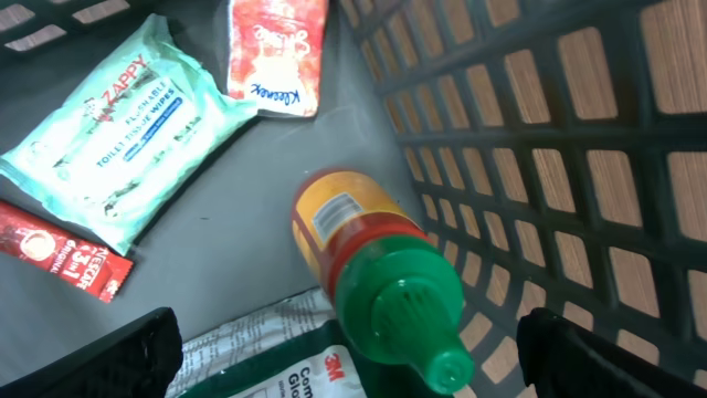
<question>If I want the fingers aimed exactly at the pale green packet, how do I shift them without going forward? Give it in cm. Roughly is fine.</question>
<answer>Left: 14cm and up: 1cm.</answer>
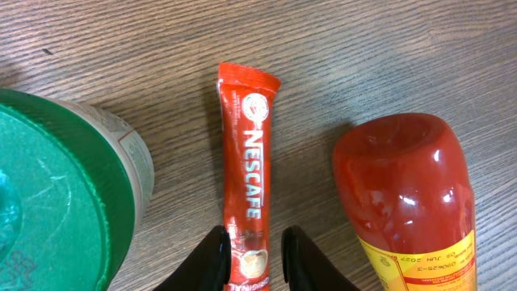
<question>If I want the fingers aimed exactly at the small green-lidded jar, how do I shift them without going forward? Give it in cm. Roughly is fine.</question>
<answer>Left: 4cm and up: 4cm.</answer>
